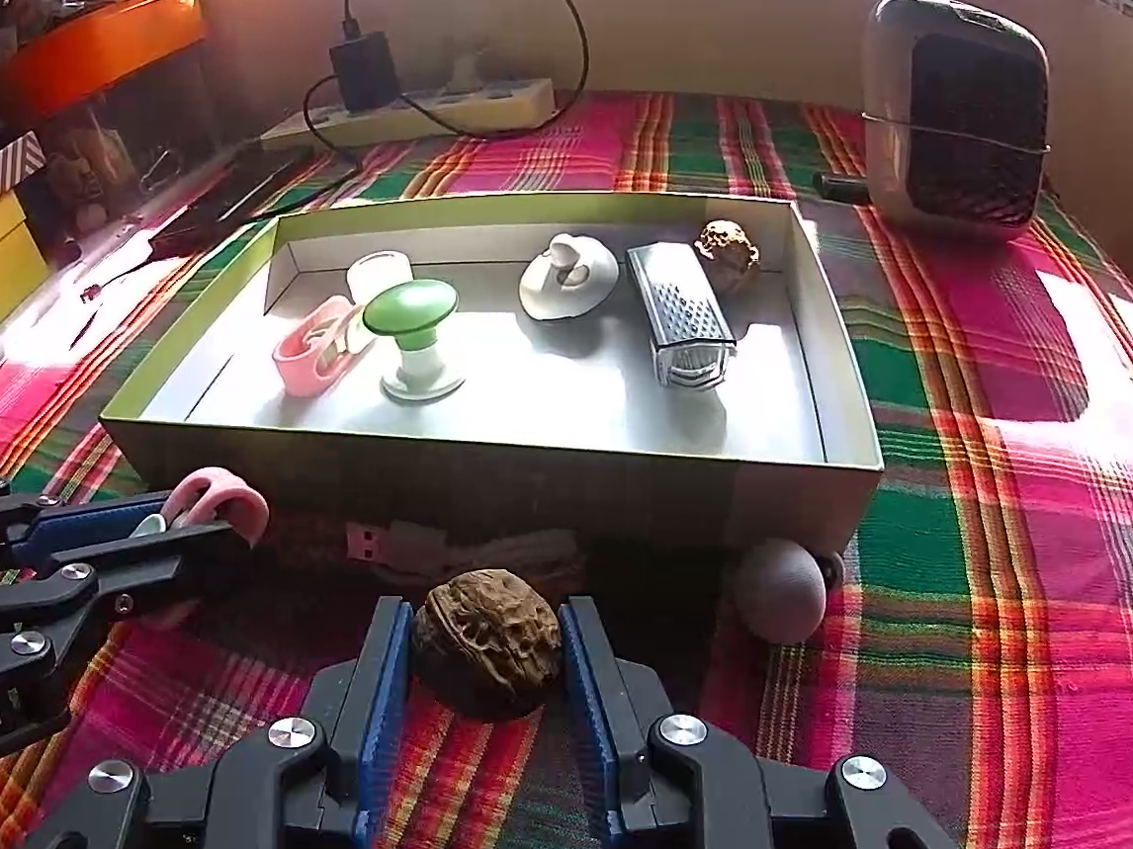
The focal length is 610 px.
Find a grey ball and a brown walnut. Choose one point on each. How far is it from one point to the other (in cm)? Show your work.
Grey ball: at (780, 593), depth ≈ 12.2 cm
Brown walnut: at (488, 657), depth ≈ 10.5 cm
Gap in the image plane ≈ 6.6 cm
Depth gap = 12.2 − 10.5 = 1.7 cm
Distance = √(gap in the image plane² + depth gap²) = √(6.6² + 1.7²) = 6.8 cm
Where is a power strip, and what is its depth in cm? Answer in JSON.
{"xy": [424, 109], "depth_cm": 42.2}
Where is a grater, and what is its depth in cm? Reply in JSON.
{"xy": [681, 316], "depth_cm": 18.6}
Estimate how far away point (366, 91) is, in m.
0.442
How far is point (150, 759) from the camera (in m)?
0.139
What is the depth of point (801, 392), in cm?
18.6
